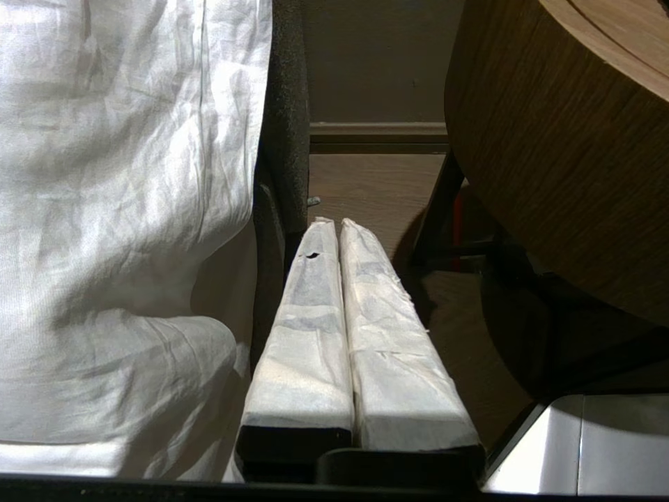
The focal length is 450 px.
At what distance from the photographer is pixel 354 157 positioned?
1.018 m

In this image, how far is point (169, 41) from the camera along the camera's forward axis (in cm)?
21.9

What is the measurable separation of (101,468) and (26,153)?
0.125 metres

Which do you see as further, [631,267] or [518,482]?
[518,482]

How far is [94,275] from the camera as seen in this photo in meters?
0.163

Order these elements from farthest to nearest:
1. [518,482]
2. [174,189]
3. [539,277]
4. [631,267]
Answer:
[539,277]
[518,482]
[631,267]
[174,189]

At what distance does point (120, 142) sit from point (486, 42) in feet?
0.781

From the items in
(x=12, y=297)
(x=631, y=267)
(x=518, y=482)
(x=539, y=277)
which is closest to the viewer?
(x=12, y=297)

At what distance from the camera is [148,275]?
0.193m

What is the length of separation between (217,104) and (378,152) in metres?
0.814

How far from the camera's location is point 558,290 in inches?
30.65

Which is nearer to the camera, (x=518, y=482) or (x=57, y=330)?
(x=57, y=330)

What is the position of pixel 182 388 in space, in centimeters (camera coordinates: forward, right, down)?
(20.8, -7.2, 6.6)

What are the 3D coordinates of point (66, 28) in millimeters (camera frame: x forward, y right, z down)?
(162, -101, -85)

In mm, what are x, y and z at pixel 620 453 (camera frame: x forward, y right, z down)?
(508, 312, 222)

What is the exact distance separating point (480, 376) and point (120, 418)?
2.540 ft

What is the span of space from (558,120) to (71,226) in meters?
0.254

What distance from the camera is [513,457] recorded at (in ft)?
1.669

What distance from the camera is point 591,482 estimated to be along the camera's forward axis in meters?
0.496

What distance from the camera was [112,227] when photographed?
174mm

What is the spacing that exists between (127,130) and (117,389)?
0.110 metres

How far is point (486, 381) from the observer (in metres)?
0.837
